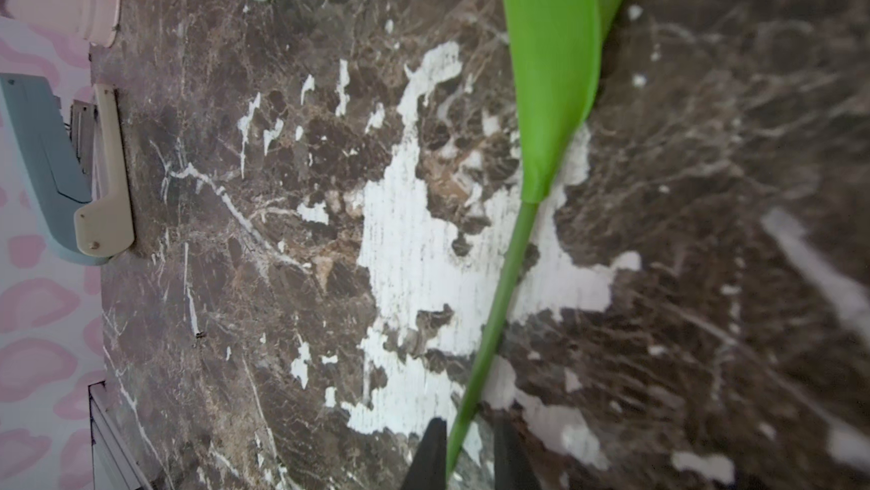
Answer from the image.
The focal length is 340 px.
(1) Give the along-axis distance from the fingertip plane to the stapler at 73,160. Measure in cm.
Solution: about 21.6 centimeters
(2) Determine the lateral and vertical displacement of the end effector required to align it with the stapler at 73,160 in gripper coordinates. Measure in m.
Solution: left 0.332 meters; up 0.021 meters
